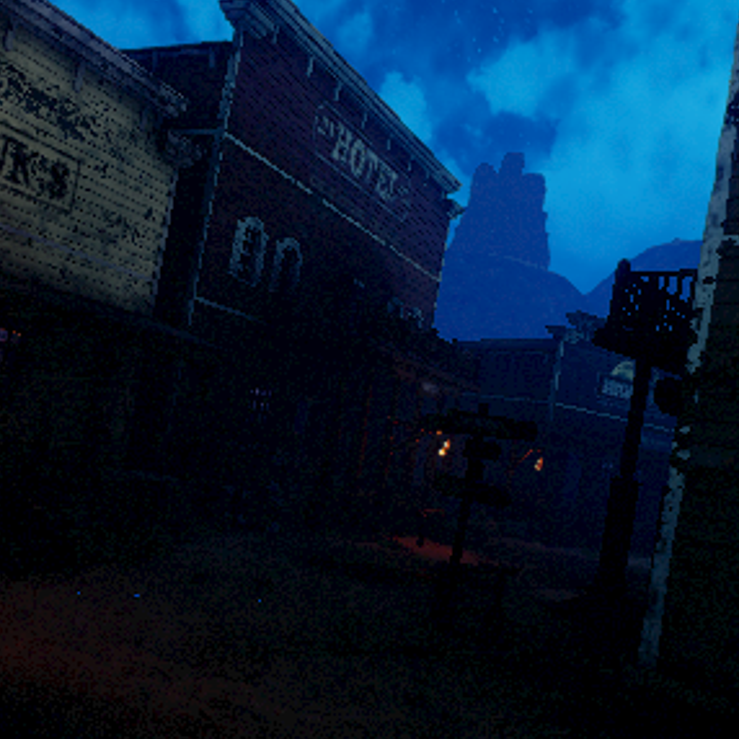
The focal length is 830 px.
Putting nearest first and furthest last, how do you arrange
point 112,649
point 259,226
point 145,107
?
point 112,649 → point 145,107 → point 259,226

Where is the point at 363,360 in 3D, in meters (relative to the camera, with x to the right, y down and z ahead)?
(-0.32, -0.24, 24.52)

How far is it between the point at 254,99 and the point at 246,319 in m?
5.51

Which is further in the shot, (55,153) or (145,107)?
(145,107)

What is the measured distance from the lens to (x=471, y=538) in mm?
25476

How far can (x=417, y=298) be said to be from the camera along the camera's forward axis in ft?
105

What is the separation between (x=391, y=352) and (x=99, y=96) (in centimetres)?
992

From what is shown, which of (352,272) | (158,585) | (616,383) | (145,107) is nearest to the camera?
(158,585)

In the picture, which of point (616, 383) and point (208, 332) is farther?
point (616, 383)

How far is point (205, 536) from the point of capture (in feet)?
53.3

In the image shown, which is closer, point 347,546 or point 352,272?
point 347,546

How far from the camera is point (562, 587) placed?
62.7 feet

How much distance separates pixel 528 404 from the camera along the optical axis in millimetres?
35888

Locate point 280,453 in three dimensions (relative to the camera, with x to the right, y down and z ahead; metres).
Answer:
(-2.13, 1.94, 18.81)

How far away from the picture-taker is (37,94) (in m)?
14.0

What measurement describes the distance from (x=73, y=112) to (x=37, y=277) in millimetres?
3193

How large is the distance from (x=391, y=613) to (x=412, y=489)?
14.9 meters

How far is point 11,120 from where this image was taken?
44.6 feet

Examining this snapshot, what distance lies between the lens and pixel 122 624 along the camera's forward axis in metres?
9.24

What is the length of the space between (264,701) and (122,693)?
1.38 m

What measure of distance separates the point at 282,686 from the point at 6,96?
35.3ft

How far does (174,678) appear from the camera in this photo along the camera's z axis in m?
7.88

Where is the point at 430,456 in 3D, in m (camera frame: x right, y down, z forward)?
(1.83, 2.88, 27.68)
